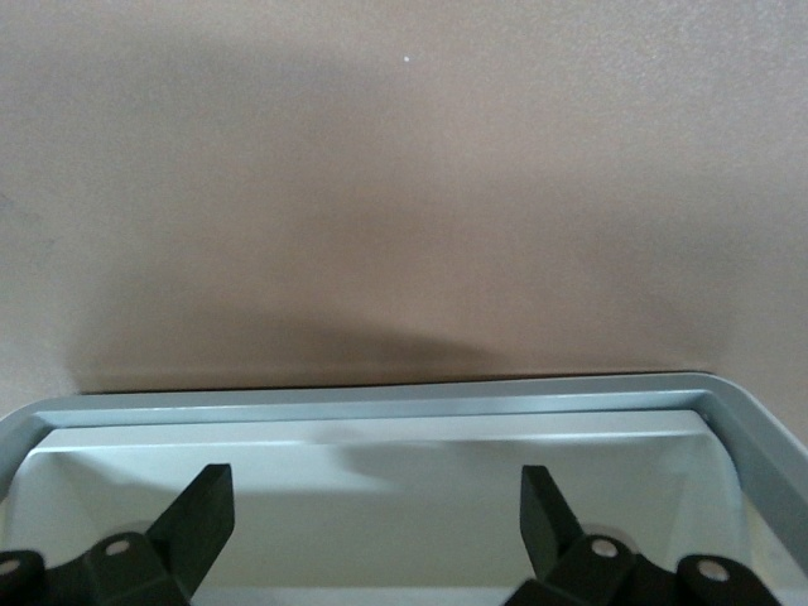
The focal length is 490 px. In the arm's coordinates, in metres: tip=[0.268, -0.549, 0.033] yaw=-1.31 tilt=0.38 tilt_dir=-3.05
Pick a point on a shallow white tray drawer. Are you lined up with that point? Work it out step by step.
Shallow white tray drawer: at (378, 400)
Where the gripper would land: (382, 457)
Error right in the picture ≈ -0.002 m
Error up in the picture ≈ 0.016 m
Picture right, in the arm's axes = (cos(yaw), sin(yaw)) = (cos(-1.31), sin(-1.31)) = (0.258, -0.966)
Picture up, in the arm's axes = (-sin(yaw), cos(yaw)) = (0.966, 0.258)
Move = error right × picture right + error up × picture up = -0.002 × (0.258, -0.966) + 0.016 × (0.966, 0.258) = (0.015, 0.006) m
Goal = tip + move = (0.268, -0.549) + (0.015, 0.006) = (0.283, -0.543) m
Distance to move = √(0.015² + 0.006²) = 0.016 m
Lined up (within 0.02 m)? 0.016 < 0.02, so yes
